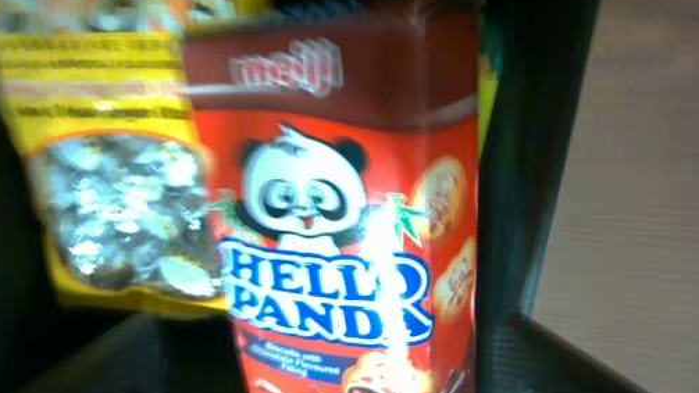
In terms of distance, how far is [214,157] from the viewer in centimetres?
9.5

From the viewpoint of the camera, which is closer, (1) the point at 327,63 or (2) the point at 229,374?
(1) the point at 327,63

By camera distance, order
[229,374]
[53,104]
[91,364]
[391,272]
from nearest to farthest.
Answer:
[91,364] < [391,272] < [53,104] < [229,374]

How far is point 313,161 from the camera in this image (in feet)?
0.29

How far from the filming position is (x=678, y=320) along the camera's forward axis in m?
0.21

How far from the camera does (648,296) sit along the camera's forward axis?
20.4 cm

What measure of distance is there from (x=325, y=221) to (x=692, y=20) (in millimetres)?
150

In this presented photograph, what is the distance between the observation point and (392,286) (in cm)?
9.6

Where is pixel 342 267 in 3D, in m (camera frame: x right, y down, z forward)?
(-0.002, 0.015, 0.096)

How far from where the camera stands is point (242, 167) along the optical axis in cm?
9.3

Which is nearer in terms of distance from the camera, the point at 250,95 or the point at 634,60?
the point at 250,95

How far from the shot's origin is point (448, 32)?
0.09 metres

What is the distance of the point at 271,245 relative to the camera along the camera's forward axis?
0.320ft

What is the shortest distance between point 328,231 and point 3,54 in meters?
0.14

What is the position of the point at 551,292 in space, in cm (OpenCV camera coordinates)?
(8.9, 4.3, 20.7)

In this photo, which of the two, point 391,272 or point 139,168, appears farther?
point 139,168

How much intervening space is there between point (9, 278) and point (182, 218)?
0.268 feet

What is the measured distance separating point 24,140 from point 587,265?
0.768 ft

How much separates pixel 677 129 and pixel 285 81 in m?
0.16

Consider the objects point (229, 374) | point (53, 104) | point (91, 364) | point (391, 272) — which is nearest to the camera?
point (91, 364)

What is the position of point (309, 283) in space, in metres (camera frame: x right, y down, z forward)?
(-0.009, 0.019, 0.099)

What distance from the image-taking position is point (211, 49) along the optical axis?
0.283ft

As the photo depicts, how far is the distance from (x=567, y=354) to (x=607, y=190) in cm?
13.7
